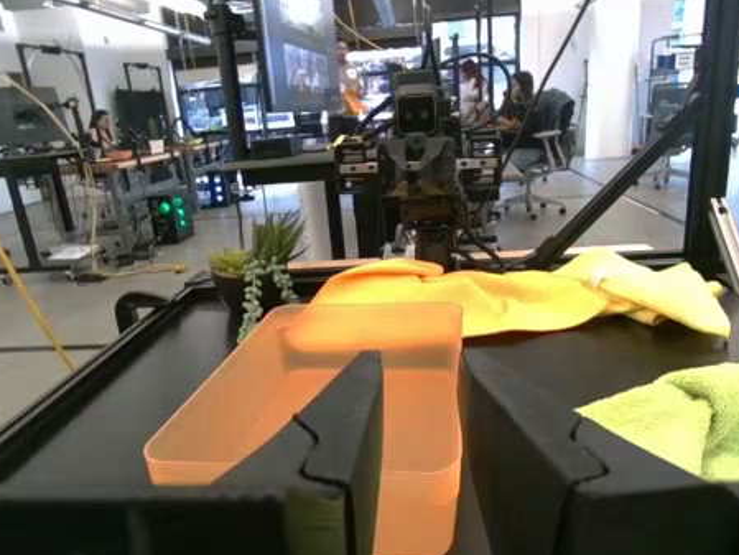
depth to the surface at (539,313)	608 millimeters
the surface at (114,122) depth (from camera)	4973 millimeters
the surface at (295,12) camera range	1465 millimeters
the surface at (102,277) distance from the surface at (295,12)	3251 millimeters
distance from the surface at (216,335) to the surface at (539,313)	385 millimeters
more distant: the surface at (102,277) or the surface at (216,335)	the surface at (102,277)
